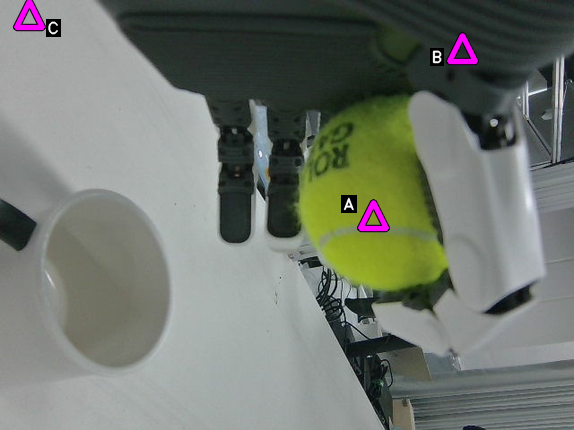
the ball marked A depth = 10 cm
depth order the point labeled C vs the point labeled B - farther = the point labeled C
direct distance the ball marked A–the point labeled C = 33 cm
